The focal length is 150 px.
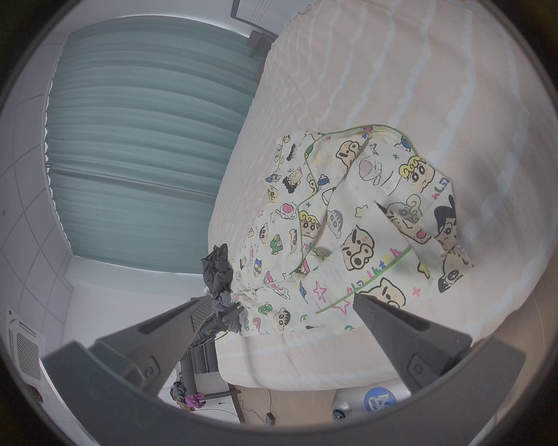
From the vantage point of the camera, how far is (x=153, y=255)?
6.124 feet

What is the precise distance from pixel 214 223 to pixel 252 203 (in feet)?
2.957

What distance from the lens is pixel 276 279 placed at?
31.9cm

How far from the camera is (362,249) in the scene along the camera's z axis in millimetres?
147

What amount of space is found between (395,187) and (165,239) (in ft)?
7.951

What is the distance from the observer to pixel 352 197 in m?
0.197

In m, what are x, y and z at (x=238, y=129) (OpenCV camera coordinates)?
(-0.410, -0.957, 1.362)

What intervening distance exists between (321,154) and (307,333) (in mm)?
301

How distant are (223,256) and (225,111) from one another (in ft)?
4.452

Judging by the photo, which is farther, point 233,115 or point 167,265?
point 167,265

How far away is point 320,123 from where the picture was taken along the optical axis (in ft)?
0.892

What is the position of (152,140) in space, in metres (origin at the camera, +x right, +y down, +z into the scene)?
(-1.243, -0.809, 1.089)

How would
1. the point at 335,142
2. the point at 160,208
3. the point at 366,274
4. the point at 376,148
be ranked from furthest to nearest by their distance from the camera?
the point at 160,208 > the point at 335,142 > the point at 376,148 > the point at 366,274

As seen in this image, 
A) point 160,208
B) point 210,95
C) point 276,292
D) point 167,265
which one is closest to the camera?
point 276,292

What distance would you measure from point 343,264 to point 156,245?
2490 mm

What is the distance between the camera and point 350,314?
0.514ft

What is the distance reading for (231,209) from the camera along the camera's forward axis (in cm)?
81.2

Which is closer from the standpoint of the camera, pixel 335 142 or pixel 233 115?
pixel 335 142

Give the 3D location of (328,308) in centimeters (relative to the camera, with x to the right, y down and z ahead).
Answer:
(6.5, 11.1, 17.4)

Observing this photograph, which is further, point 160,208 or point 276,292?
point 160,208

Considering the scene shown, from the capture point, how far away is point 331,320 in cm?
17.3

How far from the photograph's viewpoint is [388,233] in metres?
0.124

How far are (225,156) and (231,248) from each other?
1.205 meters
